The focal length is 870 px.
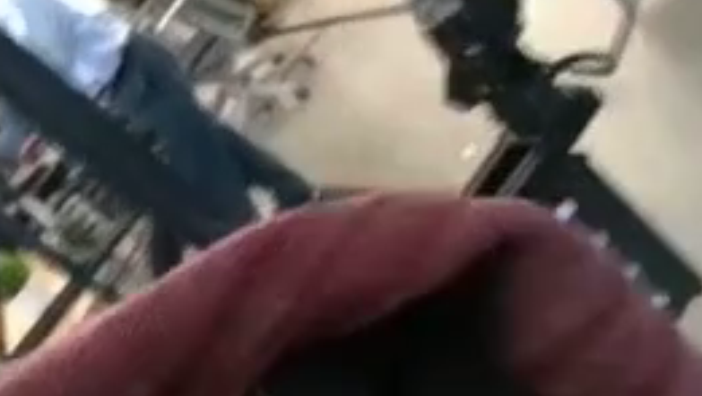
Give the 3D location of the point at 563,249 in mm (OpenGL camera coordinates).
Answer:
(22, -5, -90)

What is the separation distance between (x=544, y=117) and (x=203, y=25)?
360.0 centimetres

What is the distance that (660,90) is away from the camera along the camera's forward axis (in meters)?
2.216

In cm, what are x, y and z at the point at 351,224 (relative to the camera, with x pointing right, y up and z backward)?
(0.0, -0.3, -8.6)

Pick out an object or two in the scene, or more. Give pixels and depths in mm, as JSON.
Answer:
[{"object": "red cloth", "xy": [340, 254], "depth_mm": 85}]

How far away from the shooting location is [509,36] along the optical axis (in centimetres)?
66.3

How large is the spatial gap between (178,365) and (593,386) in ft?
0.134

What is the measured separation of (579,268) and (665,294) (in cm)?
70.4

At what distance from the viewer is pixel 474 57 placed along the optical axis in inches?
25.98

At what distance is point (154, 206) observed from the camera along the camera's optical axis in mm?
584

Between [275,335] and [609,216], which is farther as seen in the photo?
[609,216]

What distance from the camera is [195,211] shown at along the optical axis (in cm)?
59.6

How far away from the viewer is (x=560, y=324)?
8.8 cm

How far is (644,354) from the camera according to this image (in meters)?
0.089

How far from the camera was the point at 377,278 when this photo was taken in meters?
0.086
